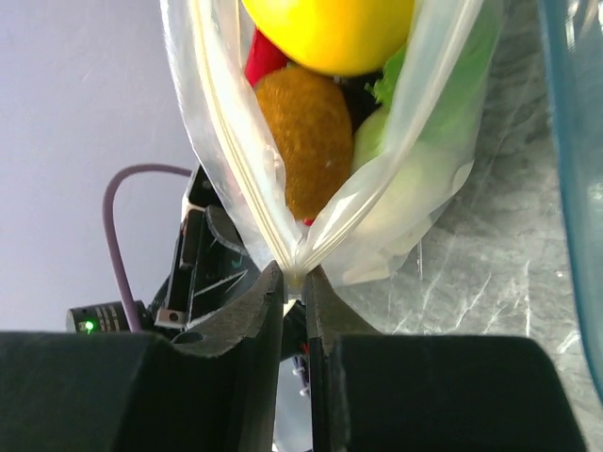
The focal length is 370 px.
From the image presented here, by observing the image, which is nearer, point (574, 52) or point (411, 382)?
point (411, 382)

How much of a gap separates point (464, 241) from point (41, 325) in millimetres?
709

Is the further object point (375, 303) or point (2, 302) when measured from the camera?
point (2, 302)

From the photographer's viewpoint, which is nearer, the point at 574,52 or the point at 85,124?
the point at 574,52

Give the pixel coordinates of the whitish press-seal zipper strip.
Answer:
[237,151]

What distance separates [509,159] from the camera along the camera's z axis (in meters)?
0.18

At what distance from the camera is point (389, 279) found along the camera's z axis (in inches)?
12.00

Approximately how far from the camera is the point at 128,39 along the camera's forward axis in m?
0.59

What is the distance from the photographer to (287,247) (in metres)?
0.14

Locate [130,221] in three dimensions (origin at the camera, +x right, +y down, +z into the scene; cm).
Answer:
(-32.0, -0.4, 66.0)

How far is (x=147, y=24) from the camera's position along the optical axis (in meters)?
0.60

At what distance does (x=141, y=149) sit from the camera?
64.1 centimetres

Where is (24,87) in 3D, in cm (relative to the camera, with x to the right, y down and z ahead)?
(-42.6, -20.6, 54.9)

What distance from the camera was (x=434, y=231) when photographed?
0.799ft

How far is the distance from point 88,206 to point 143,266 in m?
0.14

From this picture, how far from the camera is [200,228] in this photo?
289 mm

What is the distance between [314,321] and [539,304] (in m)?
0.16

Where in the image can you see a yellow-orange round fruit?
(330, 33)

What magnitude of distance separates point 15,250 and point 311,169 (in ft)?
2.09
